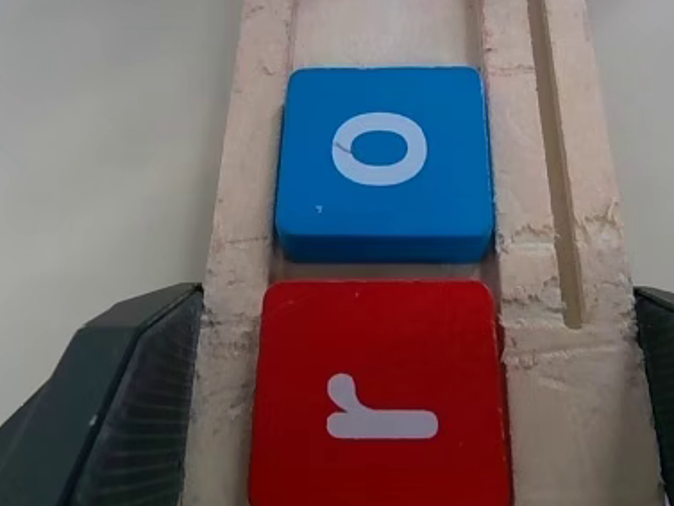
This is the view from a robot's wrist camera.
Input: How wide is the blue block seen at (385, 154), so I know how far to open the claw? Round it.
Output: 0.03 metres
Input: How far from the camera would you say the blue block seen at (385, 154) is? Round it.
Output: 0.11 metres
